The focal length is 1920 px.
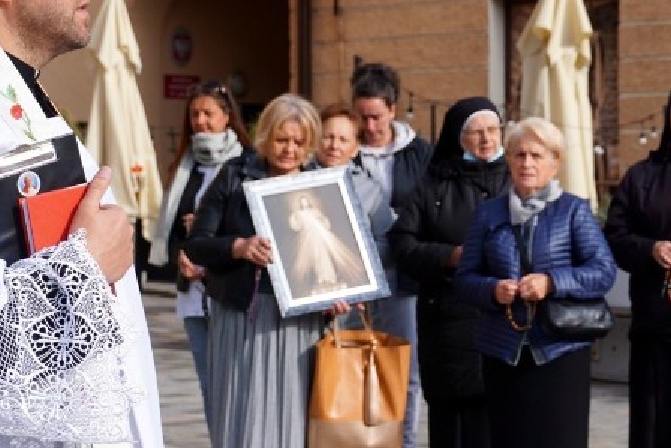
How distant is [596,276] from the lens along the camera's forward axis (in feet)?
23.2

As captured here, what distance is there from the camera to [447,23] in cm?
2153

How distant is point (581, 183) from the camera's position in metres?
13.5

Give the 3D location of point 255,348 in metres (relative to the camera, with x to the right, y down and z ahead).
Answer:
(-0.30, 0.47, 7.28)

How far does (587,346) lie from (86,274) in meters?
4.42

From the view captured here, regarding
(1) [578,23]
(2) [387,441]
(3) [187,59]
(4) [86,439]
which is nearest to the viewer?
(4) [86,439]

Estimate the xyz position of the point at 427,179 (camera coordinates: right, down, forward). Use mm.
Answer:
(385, -188, 8056)

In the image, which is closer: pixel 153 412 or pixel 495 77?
pixel 153 412

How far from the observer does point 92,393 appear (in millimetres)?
3007

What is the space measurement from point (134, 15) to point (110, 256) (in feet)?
73.8

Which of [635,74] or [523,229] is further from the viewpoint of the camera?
[635,74]

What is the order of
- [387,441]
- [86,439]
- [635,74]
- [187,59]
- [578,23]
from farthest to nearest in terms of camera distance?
[187,59] → [635,74] → [578,23] → [387,441] → [86,439]

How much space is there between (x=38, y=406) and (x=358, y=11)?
19682mm

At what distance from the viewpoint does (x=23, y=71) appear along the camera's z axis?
3214 millimetres

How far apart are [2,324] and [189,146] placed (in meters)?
5.74

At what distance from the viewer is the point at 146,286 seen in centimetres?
2088

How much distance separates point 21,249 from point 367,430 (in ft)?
13.8

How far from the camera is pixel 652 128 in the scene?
63.9 feet

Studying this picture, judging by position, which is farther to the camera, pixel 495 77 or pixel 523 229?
pixel 495 77

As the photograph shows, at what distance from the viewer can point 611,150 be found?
19799 mm

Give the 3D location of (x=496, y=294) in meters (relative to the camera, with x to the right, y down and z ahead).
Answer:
(0.59, 0.26, 7.09)

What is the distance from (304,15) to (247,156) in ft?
50.8

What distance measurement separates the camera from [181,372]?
13.2 m
